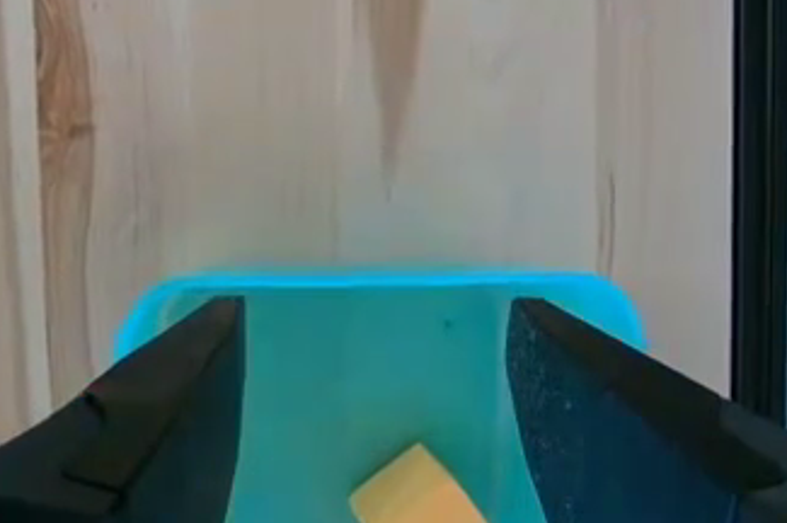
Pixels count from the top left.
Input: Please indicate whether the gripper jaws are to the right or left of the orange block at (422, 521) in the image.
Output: Left.
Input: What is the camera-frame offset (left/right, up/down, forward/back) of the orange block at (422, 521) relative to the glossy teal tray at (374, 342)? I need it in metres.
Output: Right by 0.012 m, down by 0.048 m, back by 0.023 m.
